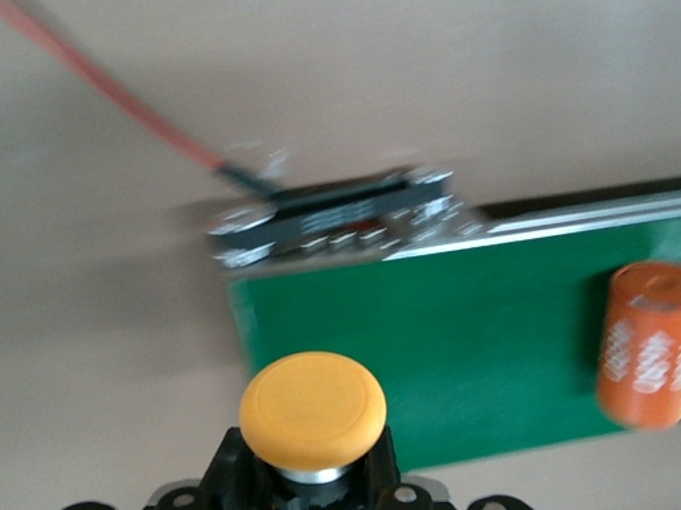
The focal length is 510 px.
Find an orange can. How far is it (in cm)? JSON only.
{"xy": [661, 303], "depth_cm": 25.5}
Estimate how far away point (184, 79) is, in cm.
26.2
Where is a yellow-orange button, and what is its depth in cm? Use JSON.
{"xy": [312, 408], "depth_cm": 13.3}
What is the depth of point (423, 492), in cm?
11.8
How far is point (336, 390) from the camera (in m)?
0.14
